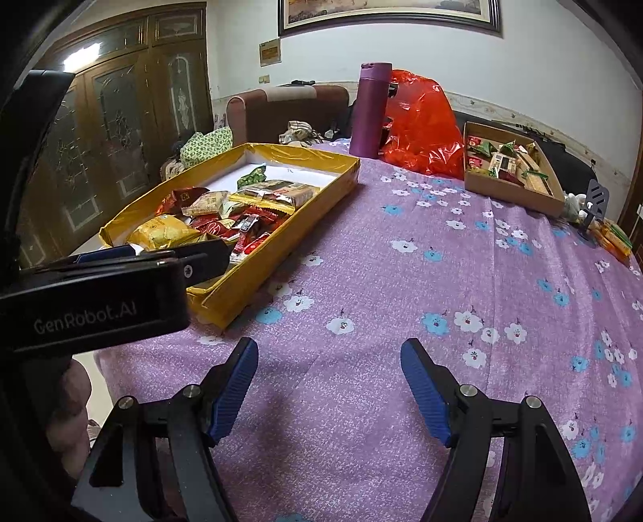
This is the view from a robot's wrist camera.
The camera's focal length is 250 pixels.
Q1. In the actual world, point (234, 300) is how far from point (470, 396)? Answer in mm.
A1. 155 mm

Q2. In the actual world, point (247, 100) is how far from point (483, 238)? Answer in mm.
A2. 1336 mm

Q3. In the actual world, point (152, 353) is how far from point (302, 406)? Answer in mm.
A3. 114 mm

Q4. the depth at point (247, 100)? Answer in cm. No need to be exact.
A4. 103 cm

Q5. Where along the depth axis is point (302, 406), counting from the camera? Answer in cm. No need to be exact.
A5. 13 cm

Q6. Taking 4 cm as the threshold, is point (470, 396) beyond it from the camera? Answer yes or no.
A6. Yes

